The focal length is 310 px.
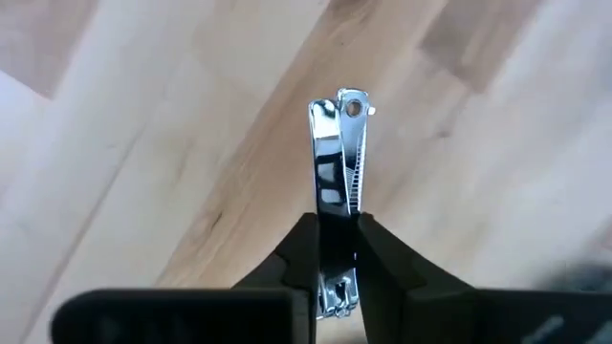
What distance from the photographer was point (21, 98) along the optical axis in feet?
0.495

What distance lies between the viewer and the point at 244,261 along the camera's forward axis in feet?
0.542

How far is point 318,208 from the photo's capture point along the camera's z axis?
0.101 meters

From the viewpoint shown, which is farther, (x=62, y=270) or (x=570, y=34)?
(x=62, y=270)

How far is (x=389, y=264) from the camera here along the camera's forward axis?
0.069 meters

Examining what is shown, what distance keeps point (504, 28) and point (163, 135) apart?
0.172 m

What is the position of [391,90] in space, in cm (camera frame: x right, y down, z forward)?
(4.1, -4.0, 15.0)

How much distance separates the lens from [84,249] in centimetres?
16.4

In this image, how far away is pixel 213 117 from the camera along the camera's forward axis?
152 millimetres

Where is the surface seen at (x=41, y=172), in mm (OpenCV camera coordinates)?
(-136, 0, 157)

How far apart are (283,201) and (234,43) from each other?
0.080 meters

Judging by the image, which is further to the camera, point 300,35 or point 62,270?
point 62,270

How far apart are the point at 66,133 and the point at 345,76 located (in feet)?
0.465

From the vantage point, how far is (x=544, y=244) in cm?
16.4

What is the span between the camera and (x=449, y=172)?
15.7 cm

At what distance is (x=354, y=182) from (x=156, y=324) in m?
0.076

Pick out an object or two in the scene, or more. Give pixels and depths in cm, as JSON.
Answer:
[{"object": "shiny silver nail clipper", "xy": [337, 157], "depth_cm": 10.1}]
